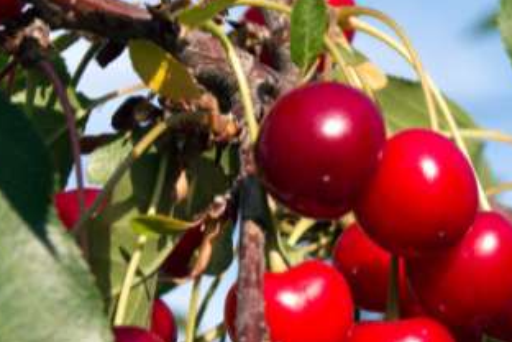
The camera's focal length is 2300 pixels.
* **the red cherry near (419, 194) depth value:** 35 centimeters
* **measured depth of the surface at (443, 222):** 35 centimeters
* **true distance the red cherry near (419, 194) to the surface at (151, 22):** 6 centimeters
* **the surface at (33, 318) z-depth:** 33 centimeters
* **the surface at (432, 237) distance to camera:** 35 centimeters
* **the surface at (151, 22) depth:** 37 centimeters
